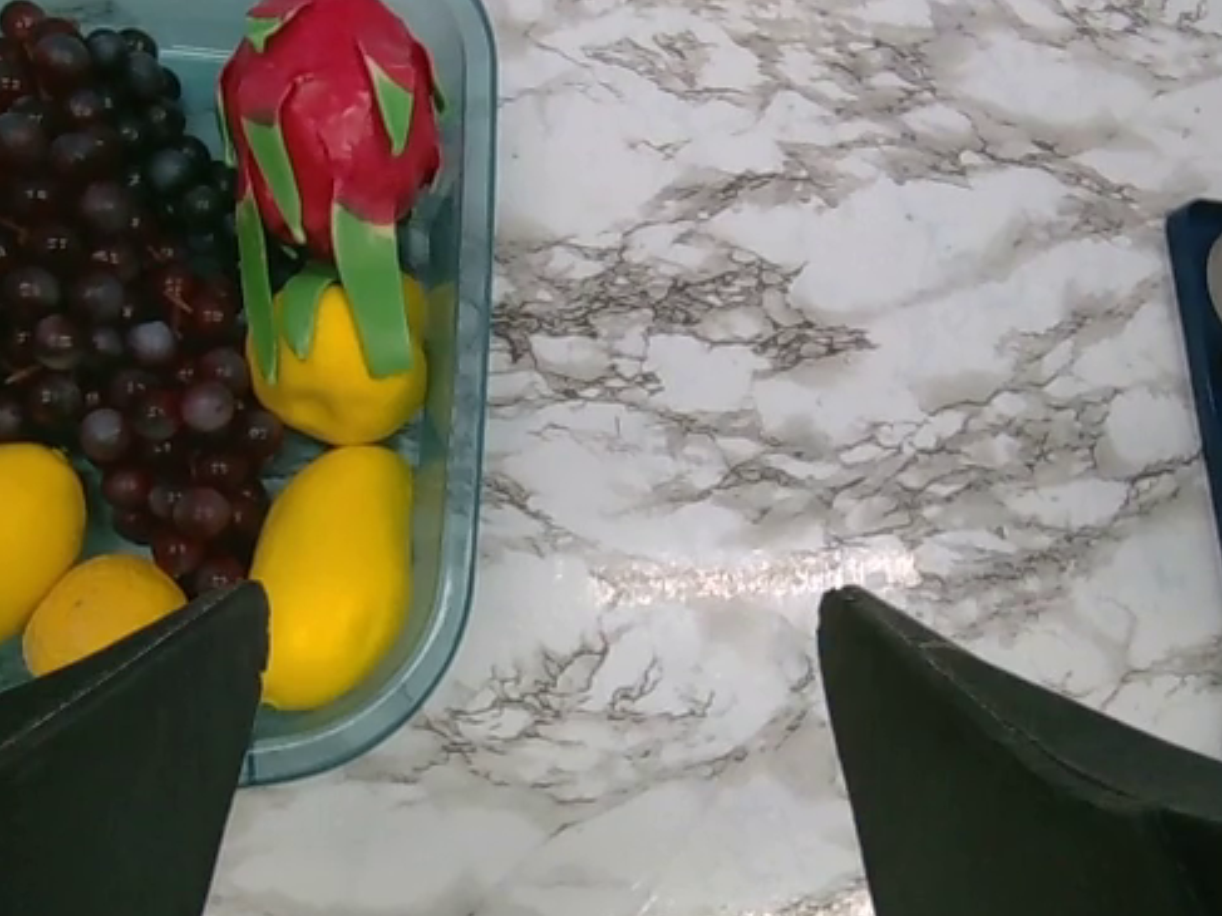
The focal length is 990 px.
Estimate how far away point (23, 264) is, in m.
0.363
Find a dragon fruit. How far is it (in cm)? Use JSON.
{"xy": [327, 91], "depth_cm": 38.7}
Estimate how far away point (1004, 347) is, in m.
0.540
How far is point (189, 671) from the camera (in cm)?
12.1
